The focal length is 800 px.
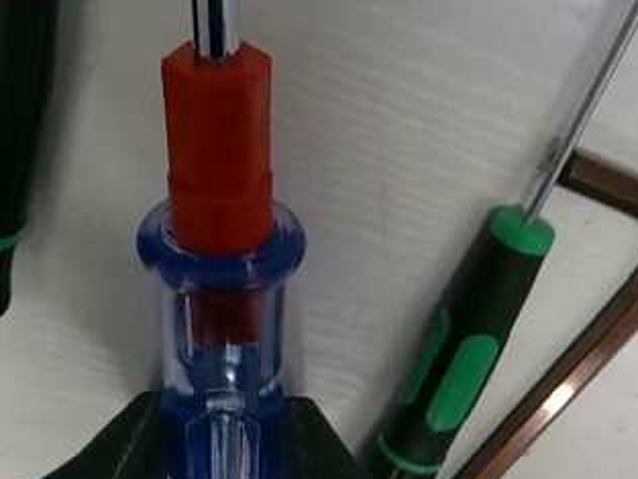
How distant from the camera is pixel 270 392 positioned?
126 mm

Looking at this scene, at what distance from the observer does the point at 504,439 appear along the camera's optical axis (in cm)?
16.3

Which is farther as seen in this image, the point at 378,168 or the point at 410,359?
the point at 410,359

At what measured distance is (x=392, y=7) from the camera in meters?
0.112

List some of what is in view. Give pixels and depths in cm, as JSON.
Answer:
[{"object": "thin green screwdriver", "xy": [463, 351], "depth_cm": 13.6}, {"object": "blue-handled screwdriver", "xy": [221, 257], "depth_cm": 10.6}, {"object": "brown hex key", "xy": [626, 290], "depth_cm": 14.7}]

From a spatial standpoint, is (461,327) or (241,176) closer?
(241,176)

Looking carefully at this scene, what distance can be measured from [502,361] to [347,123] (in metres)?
0.060

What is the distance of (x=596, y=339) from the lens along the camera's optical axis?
15.2cm

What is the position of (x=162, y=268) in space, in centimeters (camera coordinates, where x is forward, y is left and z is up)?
(10.7, 2.1, -0.4)

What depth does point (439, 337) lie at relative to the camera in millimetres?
138

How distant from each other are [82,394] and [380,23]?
0.081 m

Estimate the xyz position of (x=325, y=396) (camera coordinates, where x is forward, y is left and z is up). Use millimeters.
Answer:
(150, -1, -30)

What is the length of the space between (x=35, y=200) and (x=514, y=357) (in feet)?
0.300

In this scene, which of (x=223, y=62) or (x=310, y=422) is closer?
(x=223, y=62)

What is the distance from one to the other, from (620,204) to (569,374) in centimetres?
3.8

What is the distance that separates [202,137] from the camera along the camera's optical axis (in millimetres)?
98

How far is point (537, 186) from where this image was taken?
0.132 meters

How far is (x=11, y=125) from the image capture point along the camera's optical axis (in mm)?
98
